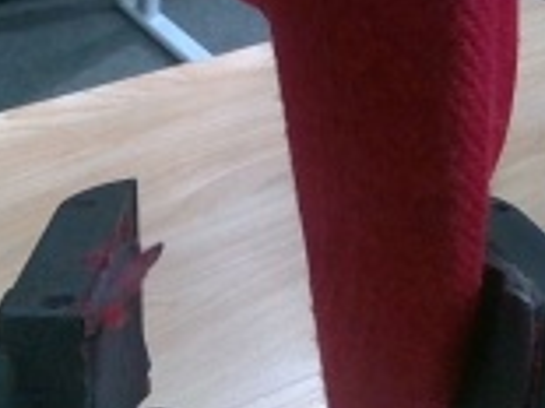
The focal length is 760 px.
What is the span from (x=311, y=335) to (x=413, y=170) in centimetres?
27.3

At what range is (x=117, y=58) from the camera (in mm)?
1754

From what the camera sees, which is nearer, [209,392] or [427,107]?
[427,107]

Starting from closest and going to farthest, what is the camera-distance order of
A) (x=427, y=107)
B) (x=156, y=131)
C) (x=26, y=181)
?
(x=427, y=107), (x=26, y=181), (x=156, y=131)

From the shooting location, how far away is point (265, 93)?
0.509 metres

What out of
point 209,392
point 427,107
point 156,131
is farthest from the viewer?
point 156,131

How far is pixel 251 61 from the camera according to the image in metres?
0.543

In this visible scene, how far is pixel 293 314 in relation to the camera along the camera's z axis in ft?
1.138

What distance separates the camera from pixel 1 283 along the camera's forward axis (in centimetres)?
34.0

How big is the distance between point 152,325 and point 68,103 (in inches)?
7.66

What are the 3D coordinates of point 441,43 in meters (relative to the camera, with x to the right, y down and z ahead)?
(0.014, -0.014, 0.068)

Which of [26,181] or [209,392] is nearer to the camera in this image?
[209,392]

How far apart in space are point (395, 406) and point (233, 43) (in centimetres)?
184.3

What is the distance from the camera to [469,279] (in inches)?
3.18

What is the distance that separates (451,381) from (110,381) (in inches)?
1.52

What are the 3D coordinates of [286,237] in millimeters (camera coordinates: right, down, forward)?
(6, 17, 390)

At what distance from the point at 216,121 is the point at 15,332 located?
1.325 ft

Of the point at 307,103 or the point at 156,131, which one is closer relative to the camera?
the point at 307,103

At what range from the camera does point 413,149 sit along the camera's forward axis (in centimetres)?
7.2

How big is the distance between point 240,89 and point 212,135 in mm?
61

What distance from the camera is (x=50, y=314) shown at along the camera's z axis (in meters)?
0.073

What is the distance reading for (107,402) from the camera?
0.080 m

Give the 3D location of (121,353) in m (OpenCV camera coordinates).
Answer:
(-0.017, 0.017, 0.085)
